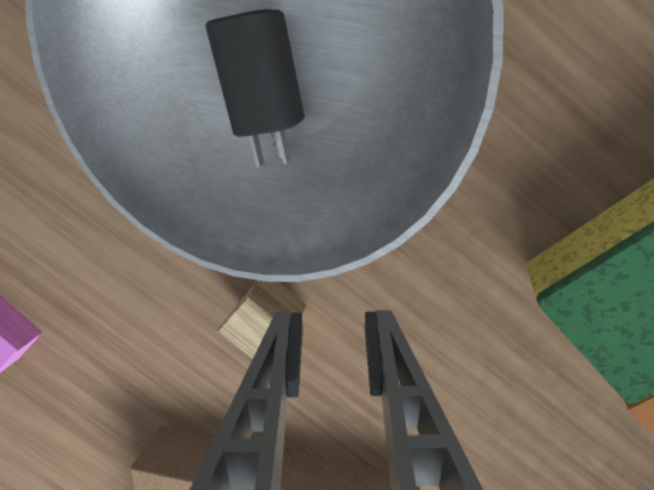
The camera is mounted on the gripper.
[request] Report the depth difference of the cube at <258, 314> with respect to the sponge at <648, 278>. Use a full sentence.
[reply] The distance from the camera to the cube at <258, 314> exceeds that to the sponge at <648, 278> by 2.4 in.
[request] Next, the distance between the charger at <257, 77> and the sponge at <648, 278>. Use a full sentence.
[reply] In the real scene, the charger at <257, 77> and the sponge at <648, 278> are separated by 6.8 in, point to point.
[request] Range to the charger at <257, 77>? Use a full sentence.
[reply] The charger at <257, 77> has a depth from the camera of 7.6 in.
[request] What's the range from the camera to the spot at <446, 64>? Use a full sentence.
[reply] The estimated depth of the spot at <446, 64> from the camera is 7.4 in.
